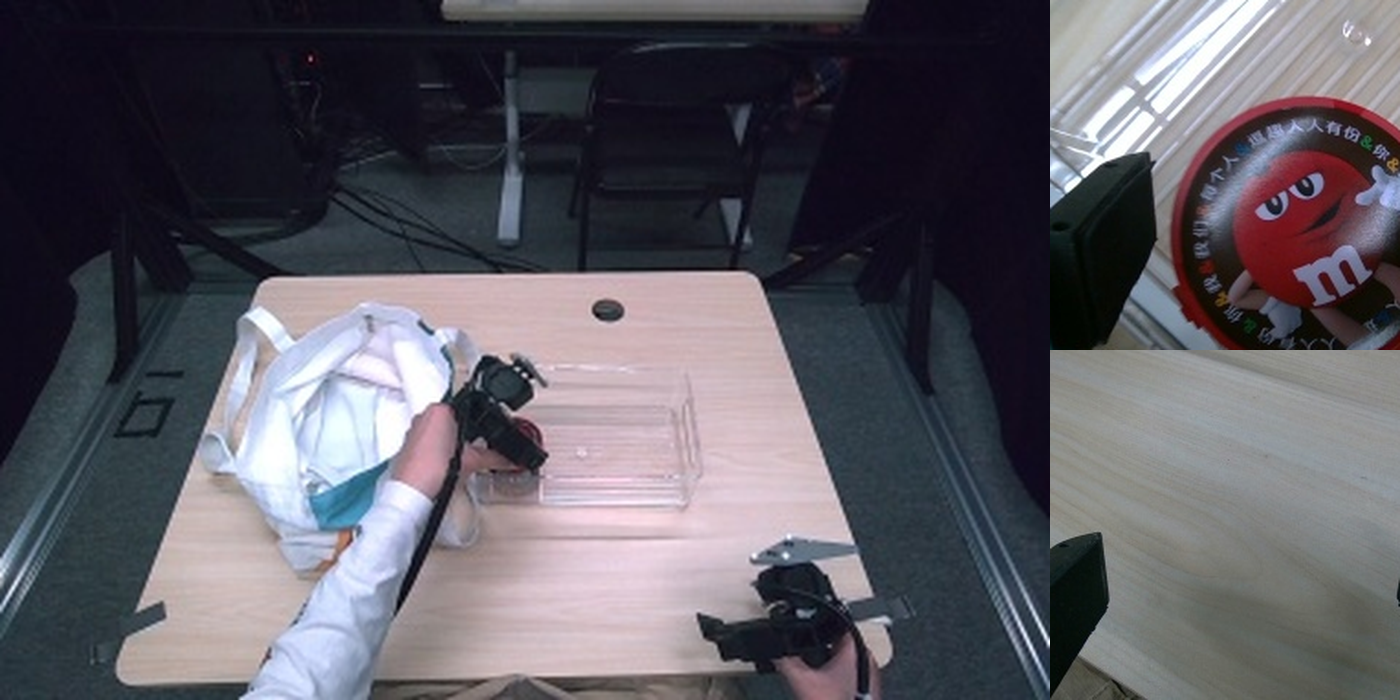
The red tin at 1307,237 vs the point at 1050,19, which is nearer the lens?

the red tin at 1307,237

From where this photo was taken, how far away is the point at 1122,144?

7.1 inches

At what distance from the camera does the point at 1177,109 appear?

7.1 inches

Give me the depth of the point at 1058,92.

7.3 inches

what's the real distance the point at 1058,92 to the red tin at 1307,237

5.8 inches

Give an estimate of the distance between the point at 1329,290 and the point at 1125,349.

4.8 inches

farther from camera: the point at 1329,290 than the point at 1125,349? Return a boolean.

false

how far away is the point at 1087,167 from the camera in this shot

7.1 inches

